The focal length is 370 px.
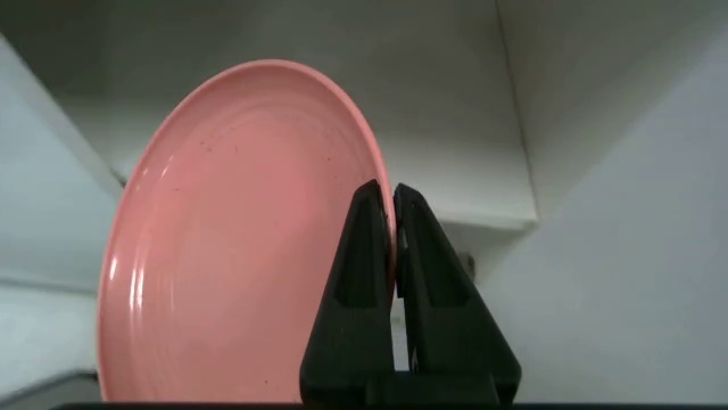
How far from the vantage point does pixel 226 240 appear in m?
0.168

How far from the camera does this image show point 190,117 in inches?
6.84

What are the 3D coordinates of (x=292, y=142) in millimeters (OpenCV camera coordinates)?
(-28, -26, 151)

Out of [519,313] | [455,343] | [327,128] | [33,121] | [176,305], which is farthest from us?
[519,313]

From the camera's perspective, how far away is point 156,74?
0.379 meters

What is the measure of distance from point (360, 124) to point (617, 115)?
196 millimetres

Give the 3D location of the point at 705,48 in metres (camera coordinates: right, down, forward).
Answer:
(0.160, -0.073, 0.170)

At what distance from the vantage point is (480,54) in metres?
0.423

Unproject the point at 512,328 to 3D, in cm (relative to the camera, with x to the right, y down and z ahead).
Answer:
(14.4, 11.6, 35.2)

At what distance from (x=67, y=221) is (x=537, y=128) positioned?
1.532ft

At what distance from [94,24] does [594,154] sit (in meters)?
0.520

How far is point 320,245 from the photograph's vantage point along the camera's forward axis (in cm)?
14.2

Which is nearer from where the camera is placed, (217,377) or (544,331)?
(217,377)

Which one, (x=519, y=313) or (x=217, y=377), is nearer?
(x=217, y=377)

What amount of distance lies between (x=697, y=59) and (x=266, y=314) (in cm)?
22.9

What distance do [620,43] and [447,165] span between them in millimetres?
151

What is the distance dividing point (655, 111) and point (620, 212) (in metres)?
0.060

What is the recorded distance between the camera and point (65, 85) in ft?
1.223

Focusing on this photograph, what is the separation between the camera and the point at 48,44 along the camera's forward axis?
40.1 centimetres

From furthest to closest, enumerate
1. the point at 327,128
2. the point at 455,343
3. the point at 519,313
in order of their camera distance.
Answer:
the point at 519,313 > the point at 327,128 > the point at 455,343

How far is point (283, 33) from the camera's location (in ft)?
1.388

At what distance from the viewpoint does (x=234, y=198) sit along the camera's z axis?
0.168 metres

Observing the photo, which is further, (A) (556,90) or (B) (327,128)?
(A) (556,90)
